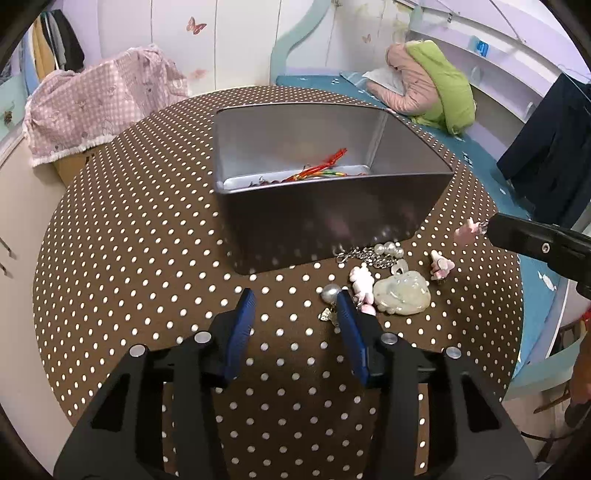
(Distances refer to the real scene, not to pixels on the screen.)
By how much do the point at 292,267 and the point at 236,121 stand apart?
111mm

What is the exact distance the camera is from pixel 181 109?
29.2 cm

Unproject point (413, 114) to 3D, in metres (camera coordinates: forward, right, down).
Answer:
(1.027, 0.671, -0.708)

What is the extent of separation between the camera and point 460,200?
209 millimetres

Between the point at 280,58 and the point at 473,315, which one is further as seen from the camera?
the point at 280,58

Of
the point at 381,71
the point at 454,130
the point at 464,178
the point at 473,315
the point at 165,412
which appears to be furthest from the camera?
the point at 381,71

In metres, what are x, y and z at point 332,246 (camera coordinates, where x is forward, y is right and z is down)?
(0.140, 0.023, 0.005)

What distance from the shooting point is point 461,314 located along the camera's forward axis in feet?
0.426

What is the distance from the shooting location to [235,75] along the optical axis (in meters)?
1.177

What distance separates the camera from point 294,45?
110.8 cm

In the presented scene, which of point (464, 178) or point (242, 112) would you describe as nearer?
point (242, 112)

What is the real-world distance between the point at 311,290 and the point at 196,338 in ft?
0.257

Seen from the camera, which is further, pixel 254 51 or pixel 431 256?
pixel 254 51

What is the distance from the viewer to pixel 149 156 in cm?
20.9

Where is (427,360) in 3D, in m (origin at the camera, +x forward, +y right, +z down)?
(0.065, 0.049, 0.045)

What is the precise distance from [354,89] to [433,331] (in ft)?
5.177

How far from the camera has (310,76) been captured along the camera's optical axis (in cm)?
131.0

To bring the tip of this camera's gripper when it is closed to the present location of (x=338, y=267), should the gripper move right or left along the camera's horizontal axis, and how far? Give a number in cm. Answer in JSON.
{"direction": "right", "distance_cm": 2.9}

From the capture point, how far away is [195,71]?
103.5 centimetres

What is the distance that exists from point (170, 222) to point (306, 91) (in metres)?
0.348

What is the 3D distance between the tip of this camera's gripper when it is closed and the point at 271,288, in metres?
0.016

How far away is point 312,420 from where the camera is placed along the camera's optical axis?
9.0 centimetres

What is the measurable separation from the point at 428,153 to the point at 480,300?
12.7cm

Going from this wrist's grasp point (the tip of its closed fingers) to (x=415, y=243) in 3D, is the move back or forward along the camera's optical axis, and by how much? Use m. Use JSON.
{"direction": "forward", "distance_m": 0.036}

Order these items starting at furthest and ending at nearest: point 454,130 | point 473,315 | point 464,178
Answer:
point 454,130
point 464,178
point 473,315

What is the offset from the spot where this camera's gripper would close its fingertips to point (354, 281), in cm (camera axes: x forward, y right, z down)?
(0.5, 3.7, -0.8)

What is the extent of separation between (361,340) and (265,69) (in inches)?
65.20
